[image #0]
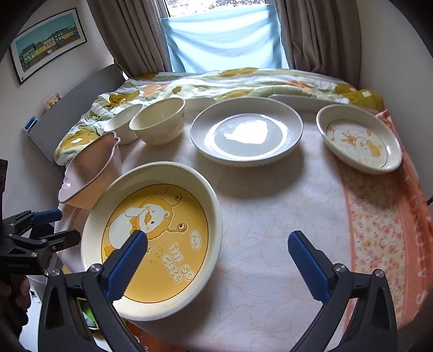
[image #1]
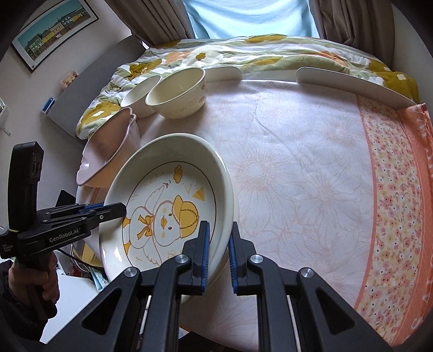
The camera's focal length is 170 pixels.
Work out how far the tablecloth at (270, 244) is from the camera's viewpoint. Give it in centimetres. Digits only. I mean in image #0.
16.1

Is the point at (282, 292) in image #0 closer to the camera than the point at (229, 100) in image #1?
Yes

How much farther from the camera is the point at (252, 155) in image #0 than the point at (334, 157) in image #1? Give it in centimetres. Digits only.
7.7

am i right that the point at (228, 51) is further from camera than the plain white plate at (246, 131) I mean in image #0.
Yes

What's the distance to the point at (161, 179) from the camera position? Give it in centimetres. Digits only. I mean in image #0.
22.5

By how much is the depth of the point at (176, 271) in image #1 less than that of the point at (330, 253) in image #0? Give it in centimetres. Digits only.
6.9

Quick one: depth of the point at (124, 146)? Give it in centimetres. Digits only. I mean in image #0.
33.8

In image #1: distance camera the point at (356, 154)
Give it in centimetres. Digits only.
15.3

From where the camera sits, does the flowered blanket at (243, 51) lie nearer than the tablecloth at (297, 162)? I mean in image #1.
No

